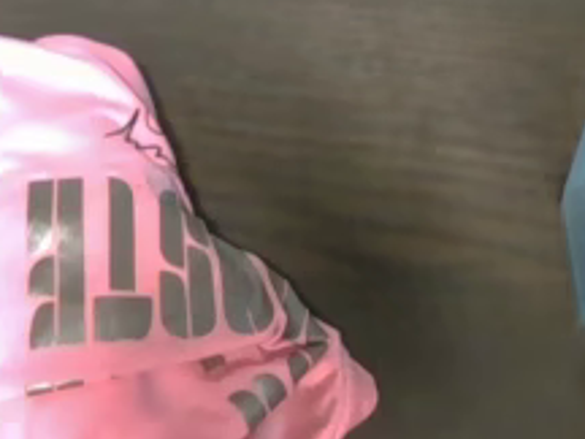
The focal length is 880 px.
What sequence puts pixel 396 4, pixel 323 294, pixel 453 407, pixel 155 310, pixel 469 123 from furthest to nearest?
pixel 396 4, pixel 469 123, pixel 323 294, pixel 453 407, pixel 155 310

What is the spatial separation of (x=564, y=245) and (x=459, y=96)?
0.085 m

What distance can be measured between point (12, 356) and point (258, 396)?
8.2 centimetres

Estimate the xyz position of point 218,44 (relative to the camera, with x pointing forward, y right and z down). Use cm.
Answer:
(41.3, -3.3, -7.8)

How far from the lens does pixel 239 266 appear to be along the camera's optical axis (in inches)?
12.63

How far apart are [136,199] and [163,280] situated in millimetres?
33

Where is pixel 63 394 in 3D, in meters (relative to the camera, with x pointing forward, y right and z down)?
(0.288, -0.074, 0.057)

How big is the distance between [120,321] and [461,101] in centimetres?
19.0

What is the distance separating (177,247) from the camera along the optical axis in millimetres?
313

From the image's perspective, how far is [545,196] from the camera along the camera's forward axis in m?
0.375

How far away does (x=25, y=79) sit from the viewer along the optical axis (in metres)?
0.339

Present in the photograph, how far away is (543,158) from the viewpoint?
38.5cm

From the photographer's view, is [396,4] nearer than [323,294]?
No

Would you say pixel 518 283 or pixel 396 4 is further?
pixel 396 4

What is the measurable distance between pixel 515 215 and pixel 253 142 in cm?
11.7

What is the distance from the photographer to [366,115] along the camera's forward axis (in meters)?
0.395

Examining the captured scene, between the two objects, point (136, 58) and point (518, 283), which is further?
point (136, 58)

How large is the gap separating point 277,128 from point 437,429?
0.148m

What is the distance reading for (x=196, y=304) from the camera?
30.3cm

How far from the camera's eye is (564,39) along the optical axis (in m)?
0.419

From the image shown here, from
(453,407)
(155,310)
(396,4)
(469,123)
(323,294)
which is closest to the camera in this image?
(155,310)

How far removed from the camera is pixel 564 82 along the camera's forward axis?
40.6 cm

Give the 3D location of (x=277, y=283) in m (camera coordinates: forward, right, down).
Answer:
(0.325, -0.005, 0.024)
